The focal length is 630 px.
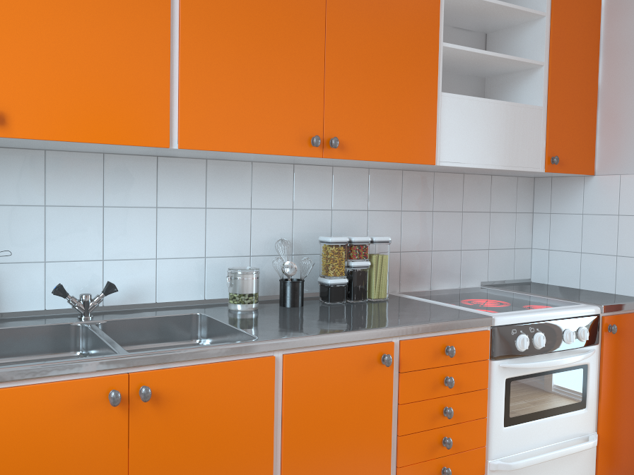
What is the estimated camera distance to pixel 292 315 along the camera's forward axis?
2.16 meters

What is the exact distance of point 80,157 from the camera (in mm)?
2117

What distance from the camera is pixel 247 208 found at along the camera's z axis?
96.4 inches

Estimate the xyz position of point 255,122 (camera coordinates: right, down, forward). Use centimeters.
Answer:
(-20, -38, 205)

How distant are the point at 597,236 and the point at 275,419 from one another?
1.92 m

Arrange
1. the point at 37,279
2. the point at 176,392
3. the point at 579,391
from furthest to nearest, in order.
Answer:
the point at 579,391 → the point at 37,279 → the point at 176,392

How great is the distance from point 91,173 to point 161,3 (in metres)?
0.63

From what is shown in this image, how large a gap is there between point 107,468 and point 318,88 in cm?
135

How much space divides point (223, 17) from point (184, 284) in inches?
37.9

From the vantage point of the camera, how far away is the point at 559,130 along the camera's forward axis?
111 inches

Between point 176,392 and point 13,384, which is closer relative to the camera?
point 13,384

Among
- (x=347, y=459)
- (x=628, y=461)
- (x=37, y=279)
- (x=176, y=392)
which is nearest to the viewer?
(x=176, y=392)

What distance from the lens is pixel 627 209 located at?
2832 millimetres

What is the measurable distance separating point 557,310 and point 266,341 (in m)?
1.25

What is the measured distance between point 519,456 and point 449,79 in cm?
168

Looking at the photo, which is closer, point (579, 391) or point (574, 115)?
point (579, 391)

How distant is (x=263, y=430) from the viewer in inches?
69.9

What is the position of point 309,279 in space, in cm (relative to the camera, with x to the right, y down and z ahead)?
(-3, 17, 261)

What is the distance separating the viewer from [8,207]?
201 centimetres

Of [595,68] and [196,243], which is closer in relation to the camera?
[196,243]

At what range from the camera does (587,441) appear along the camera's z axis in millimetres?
2544

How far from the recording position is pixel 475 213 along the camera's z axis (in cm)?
307

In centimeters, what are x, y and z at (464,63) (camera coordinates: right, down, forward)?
(65, -76, 274)
